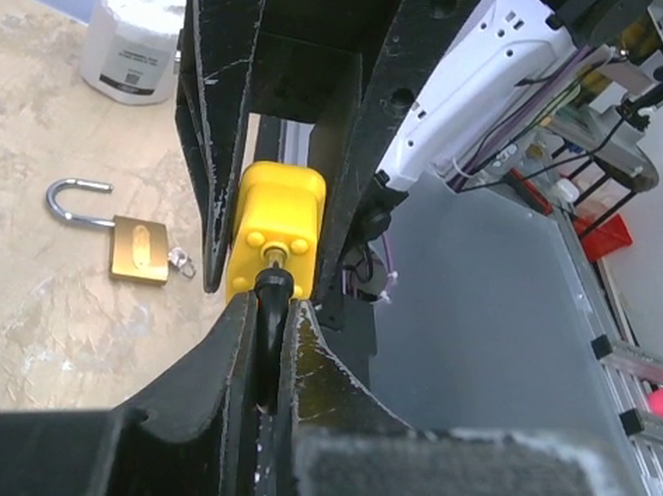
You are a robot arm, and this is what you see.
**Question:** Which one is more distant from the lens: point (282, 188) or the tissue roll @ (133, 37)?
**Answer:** The tissue roll @ (133, 37)

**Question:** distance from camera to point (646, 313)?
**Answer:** 251 cm

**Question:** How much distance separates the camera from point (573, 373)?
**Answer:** 75 cm

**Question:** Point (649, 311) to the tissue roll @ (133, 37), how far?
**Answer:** 259 cm

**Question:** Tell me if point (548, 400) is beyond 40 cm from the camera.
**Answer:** Yes

